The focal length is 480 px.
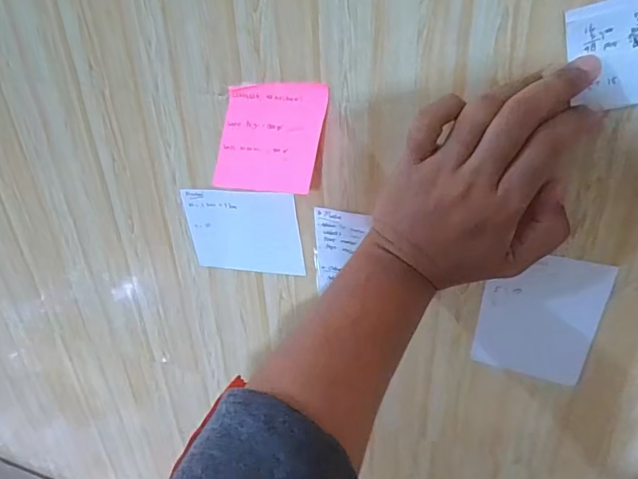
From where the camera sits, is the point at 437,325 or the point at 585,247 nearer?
the point at 585,247

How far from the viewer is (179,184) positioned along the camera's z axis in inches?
15.66

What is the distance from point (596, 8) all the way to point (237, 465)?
0.902 ft

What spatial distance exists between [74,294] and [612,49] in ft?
1.760

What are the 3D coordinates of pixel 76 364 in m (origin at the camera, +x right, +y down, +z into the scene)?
(-0.305, 0.157, 0.602)

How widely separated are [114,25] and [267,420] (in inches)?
11.97

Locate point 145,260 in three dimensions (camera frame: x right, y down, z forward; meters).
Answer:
(-0.167, 0.020, 0.463)

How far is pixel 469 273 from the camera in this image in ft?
0.968

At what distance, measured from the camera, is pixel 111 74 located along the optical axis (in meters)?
0.374

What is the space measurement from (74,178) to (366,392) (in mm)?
348

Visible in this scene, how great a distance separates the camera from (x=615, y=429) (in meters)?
0.356

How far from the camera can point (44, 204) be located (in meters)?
0.481

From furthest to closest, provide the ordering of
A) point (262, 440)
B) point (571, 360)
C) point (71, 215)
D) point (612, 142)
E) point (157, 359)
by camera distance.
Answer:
point (157, 359), point (71, 215), point (571, 360), point (612, 142), point (262, 440)

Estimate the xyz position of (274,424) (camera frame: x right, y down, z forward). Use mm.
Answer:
(-19, 81, 210)

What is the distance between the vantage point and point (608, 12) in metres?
0.239

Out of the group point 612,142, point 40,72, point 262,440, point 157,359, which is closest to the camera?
point 262,440

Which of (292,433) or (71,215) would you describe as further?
(71,215)

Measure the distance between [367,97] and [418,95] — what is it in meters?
0.033

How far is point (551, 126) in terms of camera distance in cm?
23.9

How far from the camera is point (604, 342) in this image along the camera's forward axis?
326mm

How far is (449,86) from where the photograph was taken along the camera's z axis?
11.16 inches

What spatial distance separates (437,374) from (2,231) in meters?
0.480

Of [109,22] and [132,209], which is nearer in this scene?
[109,22]
